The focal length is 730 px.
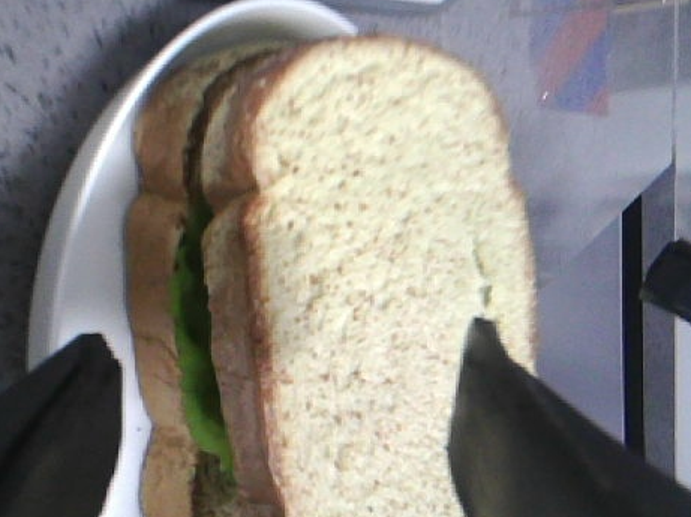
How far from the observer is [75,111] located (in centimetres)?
17.0

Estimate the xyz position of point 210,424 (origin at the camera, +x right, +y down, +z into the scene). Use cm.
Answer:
(-3.3, 4.0, 17.9)

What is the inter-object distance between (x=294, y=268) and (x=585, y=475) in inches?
3.65

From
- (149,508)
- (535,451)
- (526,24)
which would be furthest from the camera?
(526,24)

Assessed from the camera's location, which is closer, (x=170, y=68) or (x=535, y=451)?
(x=535, y=451)

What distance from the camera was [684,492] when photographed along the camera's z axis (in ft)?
0.262

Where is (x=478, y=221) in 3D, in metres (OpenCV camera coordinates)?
(0.039, -0.011, 0.217)

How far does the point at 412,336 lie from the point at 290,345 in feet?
0.146

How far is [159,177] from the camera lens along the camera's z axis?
17.7 centimetres

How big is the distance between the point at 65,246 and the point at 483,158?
0.404ft

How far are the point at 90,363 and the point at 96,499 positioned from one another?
21mm

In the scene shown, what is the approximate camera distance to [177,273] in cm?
17.3

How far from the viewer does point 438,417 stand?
20.6cm

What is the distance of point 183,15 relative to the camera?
199mm

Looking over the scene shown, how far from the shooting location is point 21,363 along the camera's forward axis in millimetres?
164

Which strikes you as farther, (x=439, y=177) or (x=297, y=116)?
(x=439, y=177)

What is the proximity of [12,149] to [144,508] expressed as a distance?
9.6cm

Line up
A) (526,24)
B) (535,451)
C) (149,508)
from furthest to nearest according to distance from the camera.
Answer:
(526,24) → (149,508) → (535,451)

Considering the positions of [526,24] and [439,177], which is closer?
[439,177]

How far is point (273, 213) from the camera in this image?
16.0 cm

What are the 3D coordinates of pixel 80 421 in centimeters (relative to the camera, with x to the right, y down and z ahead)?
(-3.6, 2.2, 10.0)

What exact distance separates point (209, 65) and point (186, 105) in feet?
0.048

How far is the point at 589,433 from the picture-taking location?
9.0cm
